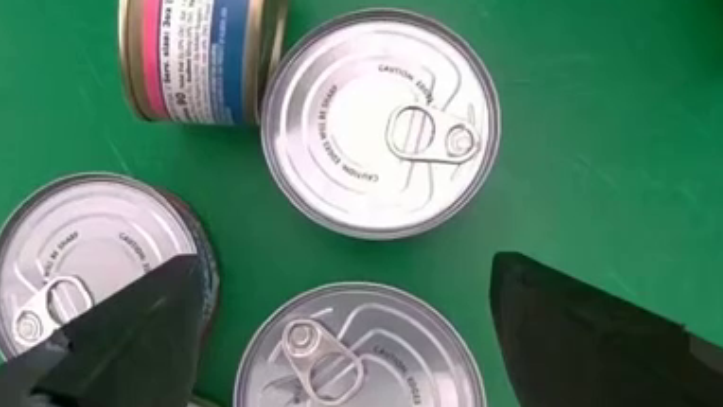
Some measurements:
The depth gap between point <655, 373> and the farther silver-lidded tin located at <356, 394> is 14.6 cm.
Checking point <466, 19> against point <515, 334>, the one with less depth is point <515, 334>.
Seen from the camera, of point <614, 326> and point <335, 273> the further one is point <335, 273>.
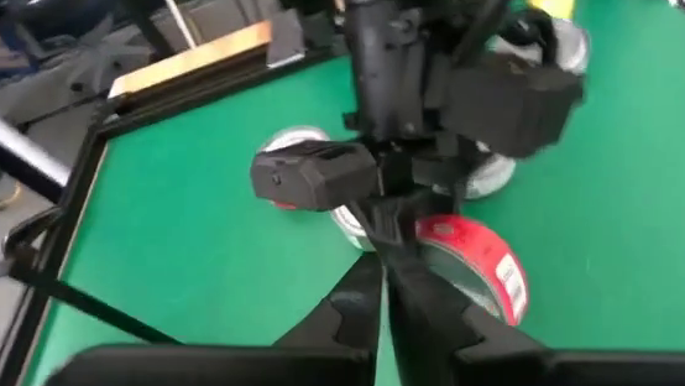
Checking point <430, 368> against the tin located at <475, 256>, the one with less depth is point <430, 368>.
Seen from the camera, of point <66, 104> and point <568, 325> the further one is point <66, 104>.
